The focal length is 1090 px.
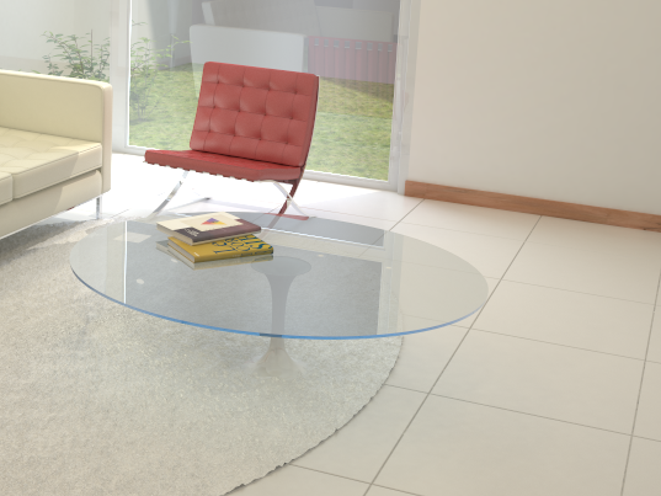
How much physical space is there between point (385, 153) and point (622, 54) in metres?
1.53

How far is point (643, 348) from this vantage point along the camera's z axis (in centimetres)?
454

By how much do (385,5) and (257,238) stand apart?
274 cm

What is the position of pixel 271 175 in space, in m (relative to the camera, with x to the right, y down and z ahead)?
(-0.30, -0.37, 5.51)

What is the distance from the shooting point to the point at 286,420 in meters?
3.69

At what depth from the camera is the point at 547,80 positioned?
20.4 feet

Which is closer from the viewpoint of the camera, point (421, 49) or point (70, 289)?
point (70, 289)

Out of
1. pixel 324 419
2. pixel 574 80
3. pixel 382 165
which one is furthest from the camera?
pixel 382 165

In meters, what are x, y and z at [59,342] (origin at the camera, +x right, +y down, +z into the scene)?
(-1.03, 0.36, 4.17)

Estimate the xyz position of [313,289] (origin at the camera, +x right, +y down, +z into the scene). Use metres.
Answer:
(-0.06, 0.14, 3.76)

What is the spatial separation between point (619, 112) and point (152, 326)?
10.2ft

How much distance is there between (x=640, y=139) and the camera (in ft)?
20.1

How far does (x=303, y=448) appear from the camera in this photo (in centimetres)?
353

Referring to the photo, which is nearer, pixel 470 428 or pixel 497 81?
pixel 470 428

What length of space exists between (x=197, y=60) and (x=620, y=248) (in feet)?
9.50

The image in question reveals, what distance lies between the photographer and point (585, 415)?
154 inches

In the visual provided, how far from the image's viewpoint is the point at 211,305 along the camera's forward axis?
3.55 meters

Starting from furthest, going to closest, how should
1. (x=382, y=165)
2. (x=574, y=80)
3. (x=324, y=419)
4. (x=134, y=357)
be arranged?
(x=382, y=165) → (x=574, y=80) → (x=134, y=357) → (x=324, y=419)

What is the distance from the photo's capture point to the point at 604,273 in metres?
5.45

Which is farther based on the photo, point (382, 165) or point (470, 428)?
point (382, 165)

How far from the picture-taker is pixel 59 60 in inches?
288

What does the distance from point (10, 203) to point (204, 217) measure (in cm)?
114

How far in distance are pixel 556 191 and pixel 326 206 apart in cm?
133
